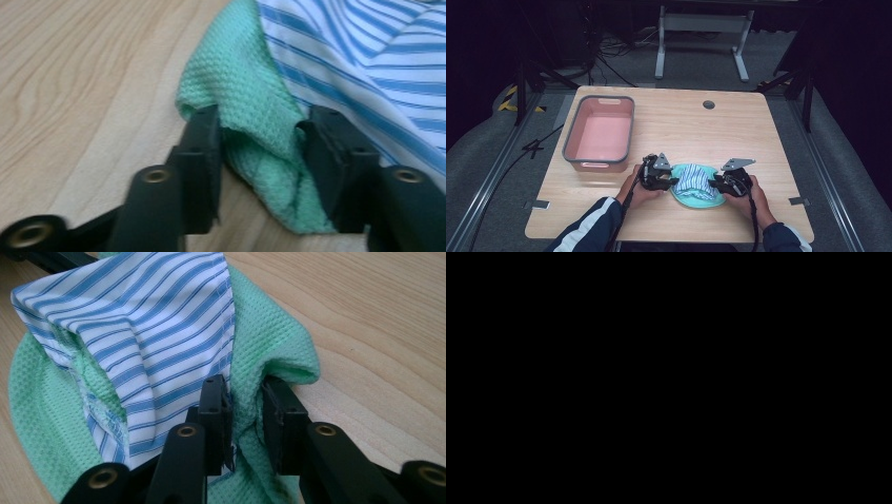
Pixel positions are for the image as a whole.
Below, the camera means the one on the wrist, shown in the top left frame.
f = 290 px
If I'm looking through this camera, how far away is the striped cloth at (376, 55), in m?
around 0.118 m
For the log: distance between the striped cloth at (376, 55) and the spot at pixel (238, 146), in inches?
around 2.9 in
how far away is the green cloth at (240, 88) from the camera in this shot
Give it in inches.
around 3.7 in
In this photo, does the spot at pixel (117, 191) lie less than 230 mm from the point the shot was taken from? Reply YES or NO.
YES
